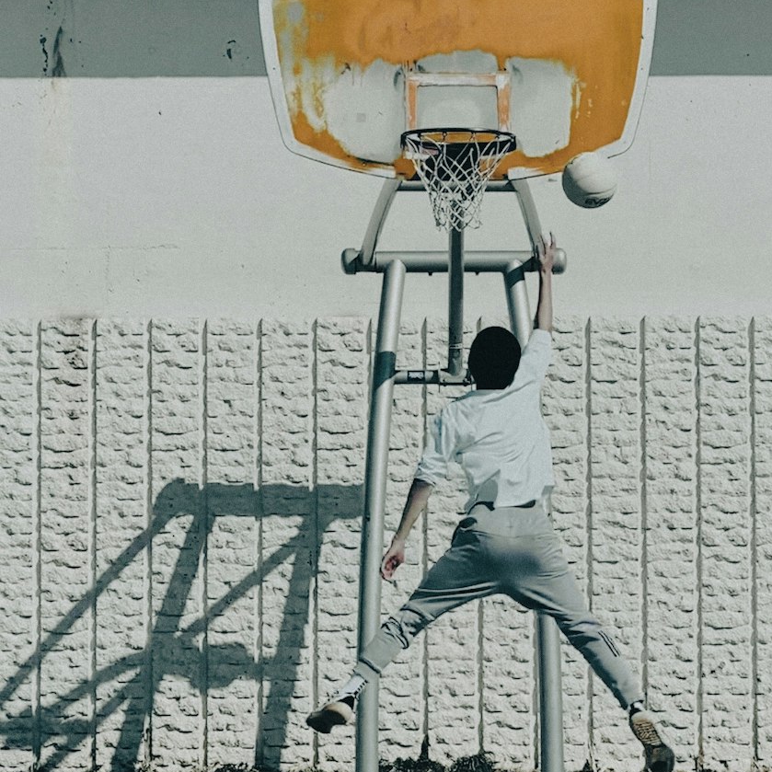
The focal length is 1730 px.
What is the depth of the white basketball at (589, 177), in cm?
810.9
